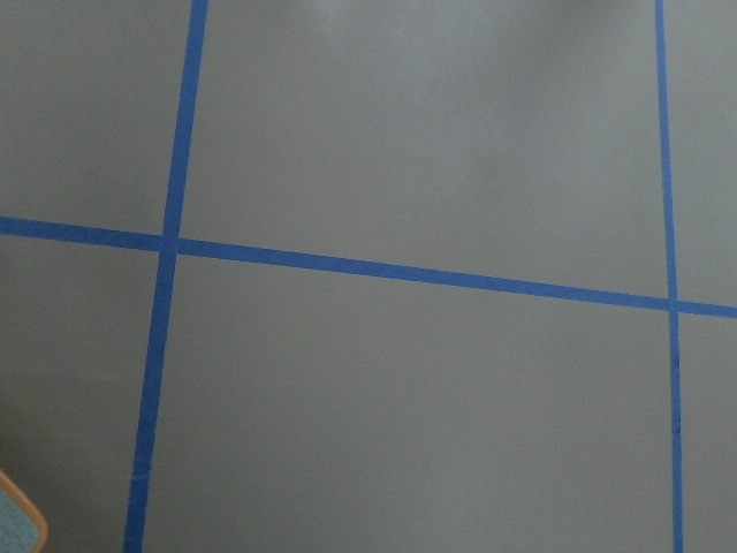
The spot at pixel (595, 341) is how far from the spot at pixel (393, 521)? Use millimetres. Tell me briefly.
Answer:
approx 208 mm
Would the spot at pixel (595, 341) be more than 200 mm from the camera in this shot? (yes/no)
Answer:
Yes.
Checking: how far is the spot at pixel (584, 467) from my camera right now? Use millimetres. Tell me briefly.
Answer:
Roughly 402 mm.
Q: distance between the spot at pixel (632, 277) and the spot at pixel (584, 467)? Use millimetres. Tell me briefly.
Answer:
Just about 158 mm.
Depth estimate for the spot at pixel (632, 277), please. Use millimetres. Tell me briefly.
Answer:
The camera is 441 mm from the spot at pixel (632, 277).
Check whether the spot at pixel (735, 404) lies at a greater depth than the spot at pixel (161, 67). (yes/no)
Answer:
Yes.
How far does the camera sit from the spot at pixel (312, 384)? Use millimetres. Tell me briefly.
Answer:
Estimated at 346 mm.
